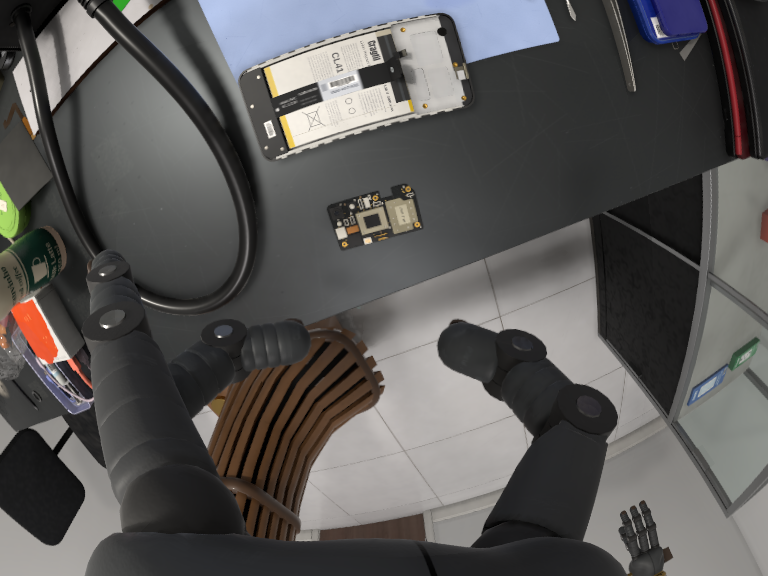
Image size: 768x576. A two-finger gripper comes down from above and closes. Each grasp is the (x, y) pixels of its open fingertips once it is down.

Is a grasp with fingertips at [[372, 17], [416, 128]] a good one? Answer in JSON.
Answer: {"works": true}

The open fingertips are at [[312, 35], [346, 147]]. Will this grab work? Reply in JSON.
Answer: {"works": true}

